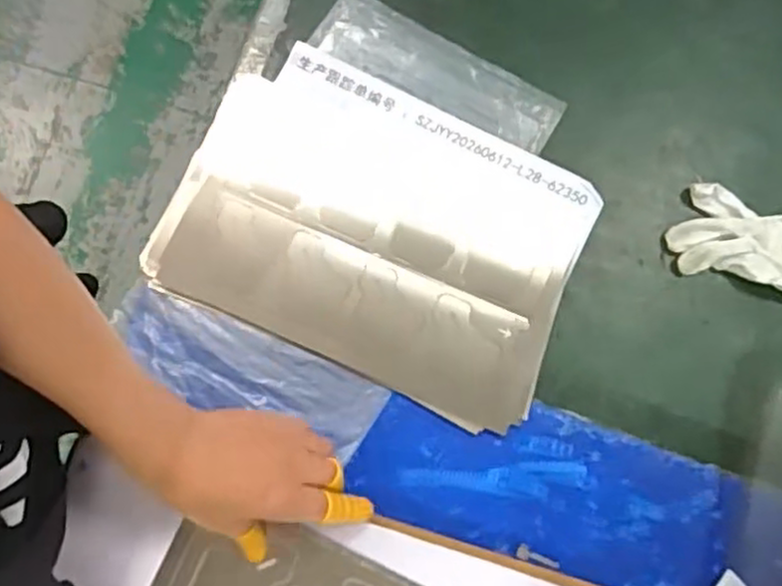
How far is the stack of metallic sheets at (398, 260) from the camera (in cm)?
59.6
